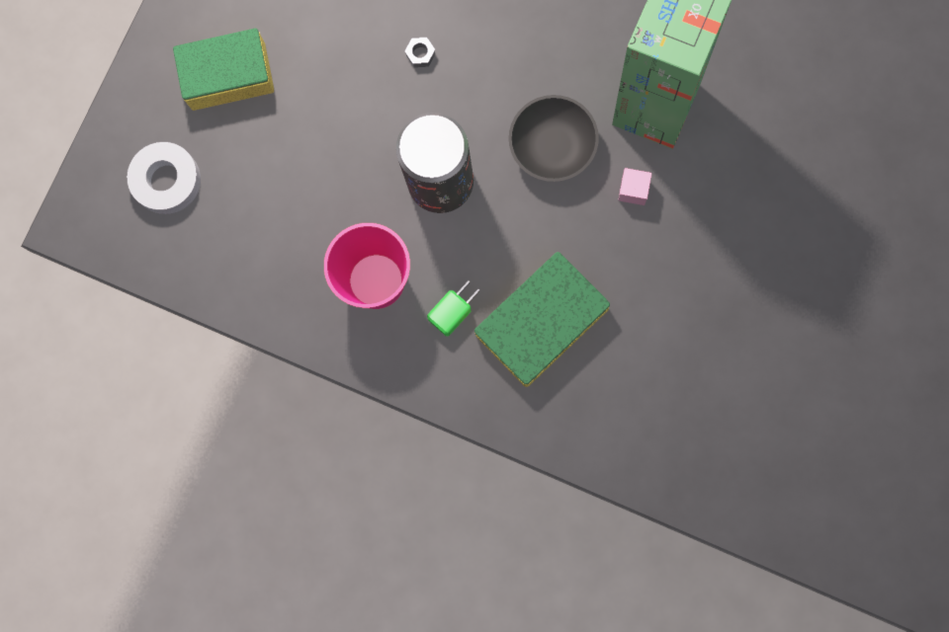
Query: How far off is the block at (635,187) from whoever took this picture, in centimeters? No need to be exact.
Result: 129 centimetres
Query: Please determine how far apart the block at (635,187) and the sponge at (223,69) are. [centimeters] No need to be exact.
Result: 42 centimetres
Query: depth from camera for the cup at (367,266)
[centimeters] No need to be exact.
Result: 131 centimetres
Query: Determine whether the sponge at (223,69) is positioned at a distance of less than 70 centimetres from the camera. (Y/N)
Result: N
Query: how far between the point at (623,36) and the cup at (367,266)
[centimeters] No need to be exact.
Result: 35 centimetres
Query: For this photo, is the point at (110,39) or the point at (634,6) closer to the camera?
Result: The point at (634,6)
